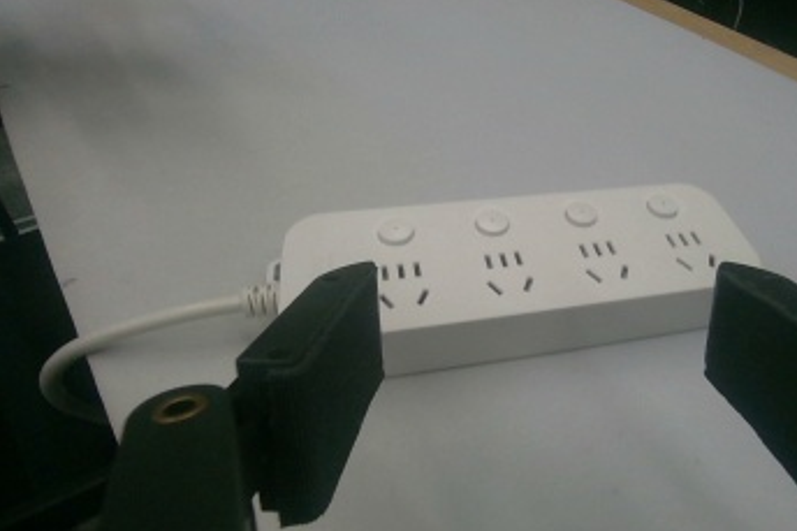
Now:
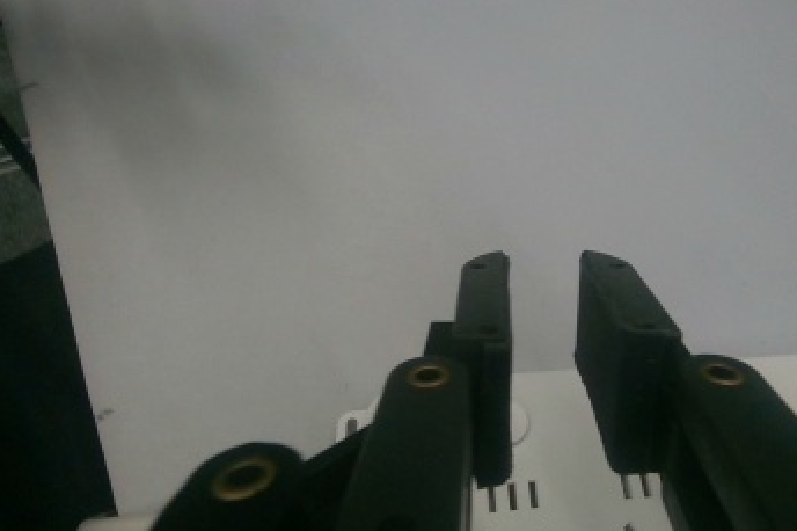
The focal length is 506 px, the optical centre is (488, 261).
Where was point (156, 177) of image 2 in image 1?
[114, 139]
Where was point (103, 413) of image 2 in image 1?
[67, 281]
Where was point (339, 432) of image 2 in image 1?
[268, 273]
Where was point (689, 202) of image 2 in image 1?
[553, 136]
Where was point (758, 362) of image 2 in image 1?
[590, 194]
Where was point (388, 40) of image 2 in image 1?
[309, 53]
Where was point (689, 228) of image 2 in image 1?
[553, 150]
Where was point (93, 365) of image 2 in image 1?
[59, 253]
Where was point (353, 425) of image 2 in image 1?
[278, 267]
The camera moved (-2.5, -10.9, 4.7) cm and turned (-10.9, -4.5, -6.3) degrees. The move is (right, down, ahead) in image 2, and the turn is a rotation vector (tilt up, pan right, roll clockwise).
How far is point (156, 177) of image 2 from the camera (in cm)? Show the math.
In image 1: (114, 139)
Lens distortion: small
Corrected for the turn = (114, 139) rotated by (10.9, 4.5, 6.3) degrees = (169, 1)
Shift in y = 1 - 177 = -176 px
Pixels from centre = 1 - 261 = -260 px
Depth = (focal length * move down - pixels from centre * move ahead) / shift = (506 * (-10.9) - (-260) * 4.7) / (-176) = (-5515.4 - (-1222)) / (-176) = -4293.4 / (-176) = 24.4 cm
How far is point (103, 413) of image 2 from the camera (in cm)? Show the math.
In image 1: (67, 281)
Lens distortion: small
Corrected for the turn = (67, 281) rotated by (10.9, 4.5, 6.3) degrees = (129, 143)
Shift in y = 143 - 413 = -270 px
Pixels from centre = 143 - 261 = -118 px
Depth = (focal length * move down - pixels from centre * move ahead) / shift = (506 * (-10.9) - (-118) * 4.7) / (-270) = (-5515.4 - (-554.6)) / (-270) = -4960.8 / (-270) = 18.4 cm
